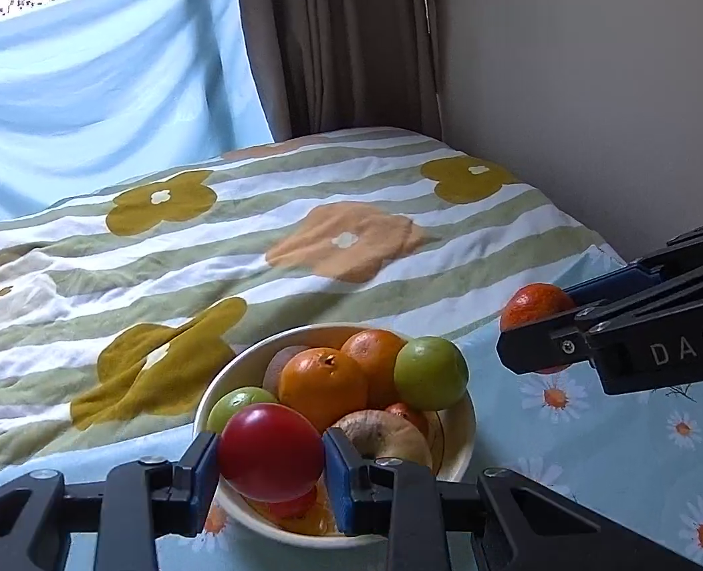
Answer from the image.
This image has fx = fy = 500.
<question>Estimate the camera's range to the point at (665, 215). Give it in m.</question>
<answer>0.859 metres</answer>
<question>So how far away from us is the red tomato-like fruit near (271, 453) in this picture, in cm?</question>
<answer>12.9 centimetres</answer>
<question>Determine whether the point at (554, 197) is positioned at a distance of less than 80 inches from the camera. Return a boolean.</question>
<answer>True</answer>
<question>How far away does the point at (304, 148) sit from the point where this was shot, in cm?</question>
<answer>122.8 centimetres</answer>
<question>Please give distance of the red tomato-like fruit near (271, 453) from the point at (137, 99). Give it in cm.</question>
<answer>149.2 centimetres</answer>
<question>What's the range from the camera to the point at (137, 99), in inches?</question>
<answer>52.8 inches</answer>
